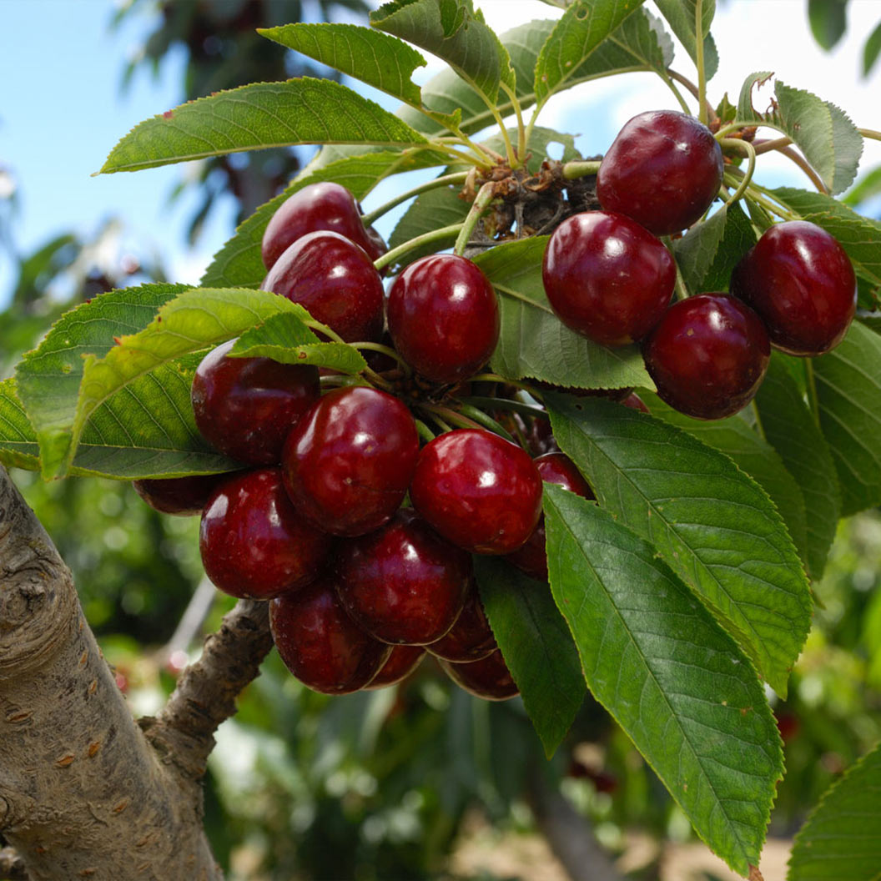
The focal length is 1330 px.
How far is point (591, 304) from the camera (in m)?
0.252
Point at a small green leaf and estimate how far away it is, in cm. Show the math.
Location: (259, 124)
Endpoints: (111, 151), (415, 129)
Apparent size = √((415 − 111)² + (151 − 129)²) = 305 px
Real size ≈ 6.7 cm
Distance = focal length × real size ÷ apparent size = 1330 × 6.7 ÷ 305 = 29.2 cm
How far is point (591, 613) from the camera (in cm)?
24.4
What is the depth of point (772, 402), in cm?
33.2
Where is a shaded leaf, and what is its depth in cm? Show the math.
Location: (696, 523)
Endpoints: (566, 396), (804, 637)
Apparent size = √((804 − 566)² + (637 − 396)²) = 339 px
Real size ≈ 6.6 cm
Distance = focal length × real size ÷ apparent size = 1330 × 6.6 ÷ 339 = 25.9 cm
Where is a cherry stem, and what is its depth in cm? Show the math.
Location: (412, 193)
Endpoints: (361, 218), (466, 171)
Apparent size = √((466 − 361)² + (218 − 171)²) = 115 px
Real size ≈ 2.7 cm
Distance = focal length × real size ÷ apparent size = 1330 × 2.7 ÷ 115 = 31.2 cm
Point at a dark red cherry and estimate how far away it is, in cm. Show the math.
Location: (350, 460)
Endpoints: (320, 529), (382, 391)
Apparent size = √((382 − 320)² + (529 − 391)²) = 151 px
Real size ≈ 2.7 cm
Distance = focal length × real size ÷ apparent size = 1330 × 2.7 ÷ 151 = 23.8 cm
